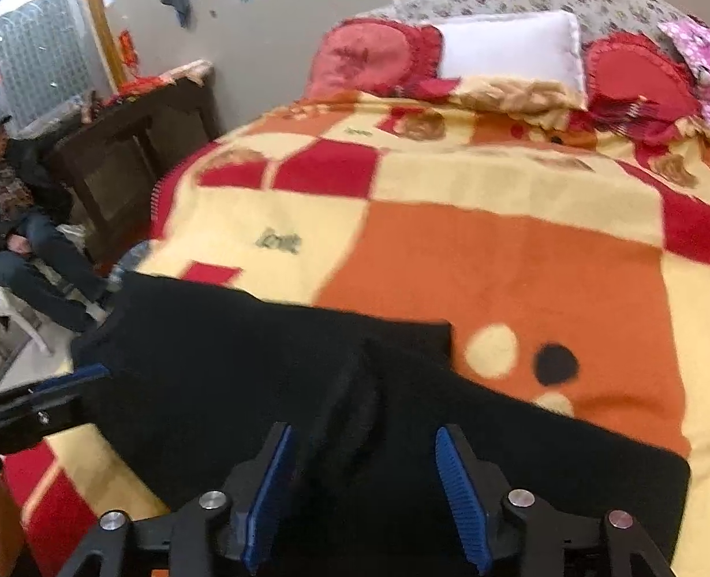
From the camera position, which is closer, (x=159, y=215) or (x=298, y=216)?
(x=298, y=216)

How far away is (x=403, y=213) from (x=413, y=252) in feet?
0.135

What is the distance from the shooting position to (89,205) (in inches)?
46.65

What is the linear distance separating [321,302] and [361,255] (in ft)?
0.164

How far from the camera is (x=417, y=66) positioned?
69.2cm

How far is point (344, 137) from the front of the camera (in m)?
0.630

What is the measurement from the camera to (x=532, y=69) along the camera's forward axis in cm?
56.6

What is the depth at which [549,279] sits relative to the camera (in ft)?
0.681

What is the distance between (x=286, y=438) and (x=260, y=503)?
0.031 m

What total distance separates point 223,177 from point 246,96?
144.7 centimetres

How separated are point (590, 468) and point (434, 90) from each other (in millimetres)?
735

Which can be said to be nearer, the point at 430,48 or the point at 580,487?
the point at 580,487

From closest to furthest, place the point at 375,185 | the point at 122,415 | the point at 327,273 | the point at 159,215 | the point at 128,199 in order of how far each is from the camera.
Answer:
the point at 122,415 → the point at 327,273 → the point at 375,185 → the point at 159,215 → the point at 128,199

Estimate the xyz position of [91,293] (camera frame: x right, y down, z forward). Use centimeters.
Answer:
(-107.6, -2.3, 116.5)

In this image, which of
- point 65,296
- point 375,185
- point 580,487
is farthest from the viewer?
point 65,296

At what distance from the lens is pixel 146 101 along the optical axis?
1.313 m

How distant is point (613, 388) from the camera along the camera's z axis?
0.477 feet

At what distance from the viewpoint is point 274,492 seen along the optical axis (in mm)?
80

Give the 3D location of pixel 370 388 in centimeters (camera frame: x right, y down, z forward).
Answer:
(0.6, 4.1, 14.1)

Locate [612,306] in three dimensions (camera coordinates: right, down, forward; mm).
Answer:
(164, 5, 184)

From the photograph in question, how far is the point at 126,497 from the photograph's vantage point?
15.6 cm

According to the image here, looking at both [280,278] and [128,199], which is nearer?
[280,278]

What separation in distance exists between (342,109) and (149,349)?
0.711 m
